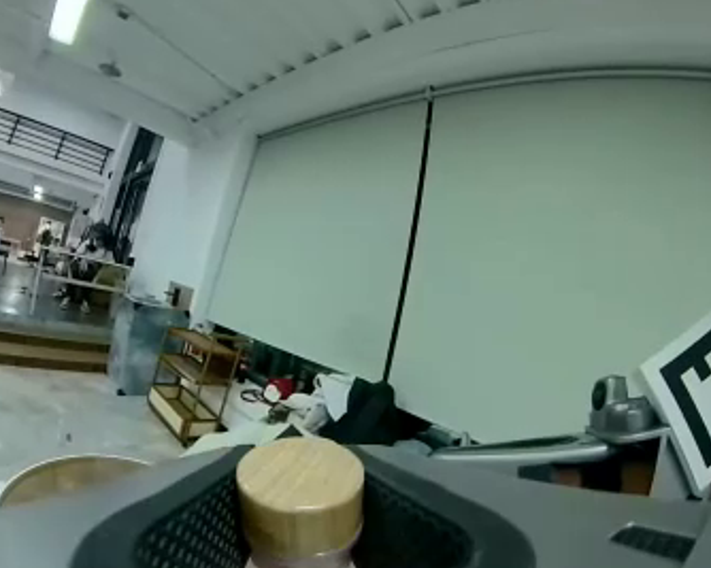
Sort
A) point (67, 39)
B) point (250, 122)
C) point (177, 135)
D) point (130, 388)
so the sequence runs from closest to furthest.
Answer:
point (67, 39)
point (130, 388)
point (250, 122)
point (177, 135)

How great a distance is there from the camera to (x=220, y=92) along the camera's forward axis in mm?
2587

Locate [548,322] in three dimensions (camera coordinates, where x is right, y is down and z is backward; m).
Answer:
(0.854, 0.163, -1.363)

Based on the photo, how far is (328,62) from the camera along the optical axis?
6.572ft

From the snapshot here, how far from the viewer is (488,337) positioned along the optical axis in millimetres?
1497

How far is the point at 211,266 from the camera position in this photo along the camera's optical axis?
2613mm

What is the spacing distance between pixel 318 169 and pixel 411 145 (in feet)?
2.39

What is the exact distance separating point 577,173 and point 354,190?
4.149 feet

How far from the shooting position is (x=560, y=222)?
138.6 centimetres

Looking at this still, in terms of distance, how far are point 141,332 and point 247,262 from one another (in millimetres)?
1031

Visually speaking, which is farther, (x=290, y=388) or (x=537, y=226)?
(x=290, y=388)

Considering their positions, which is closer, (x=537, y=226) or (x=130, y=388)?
(x=537, y=226)

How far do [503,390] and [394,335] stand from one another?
0.62m

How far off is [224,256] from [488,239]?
2.13m

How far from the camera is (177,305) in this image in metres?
2.59

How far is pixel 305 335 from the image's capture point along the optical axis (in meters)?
2.07

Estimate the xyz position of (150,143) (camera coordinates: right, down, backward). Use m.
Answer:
(-3.742, -2.709, -4.974)

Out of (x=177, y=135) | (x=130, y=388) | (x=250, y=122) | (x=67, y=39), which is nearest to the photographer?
(x=67, y=39)

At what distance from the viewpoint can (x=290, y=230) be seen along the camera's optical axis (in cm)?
231.8

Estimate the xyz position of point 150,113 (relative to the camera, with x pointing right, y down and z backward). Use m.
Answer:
(-2.133, -1.885, -2.785)

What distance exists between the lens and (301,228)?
2265 mm

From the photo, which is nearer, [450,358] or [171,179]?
[450,358]

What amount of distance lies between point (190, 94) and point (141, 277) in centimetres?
215.6
